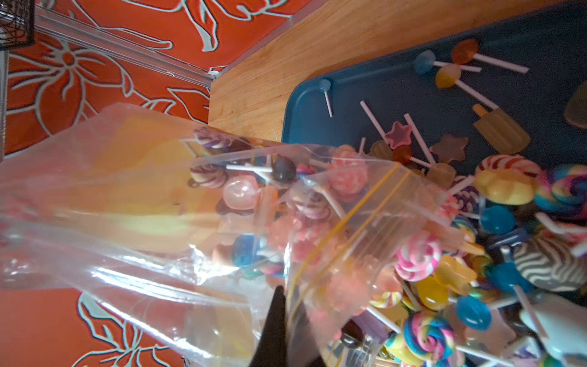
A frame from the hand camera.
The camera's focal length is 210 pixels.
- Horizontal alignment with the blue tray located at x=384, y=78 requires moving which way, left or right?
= right
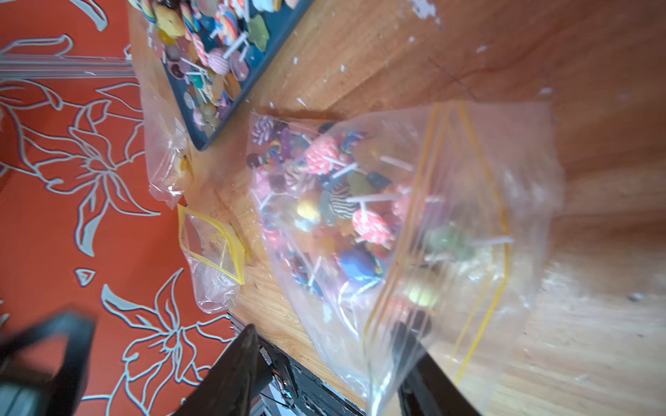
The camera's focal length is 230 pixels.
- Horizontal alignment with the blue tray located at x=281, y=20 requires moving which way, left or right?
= left
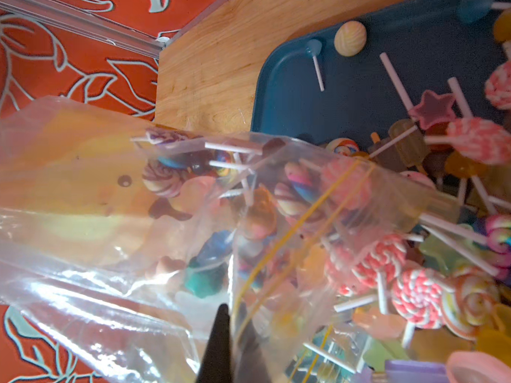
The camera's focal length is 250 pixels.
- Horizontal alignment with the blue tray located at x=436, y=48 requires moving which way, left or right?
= right
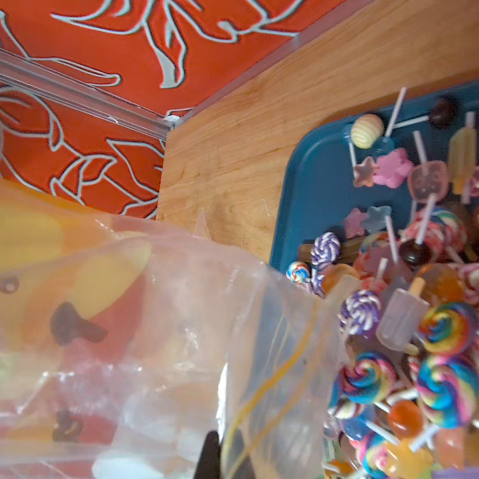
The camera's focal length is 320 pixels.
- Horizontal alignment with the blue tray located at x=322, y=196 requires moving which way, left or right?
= right
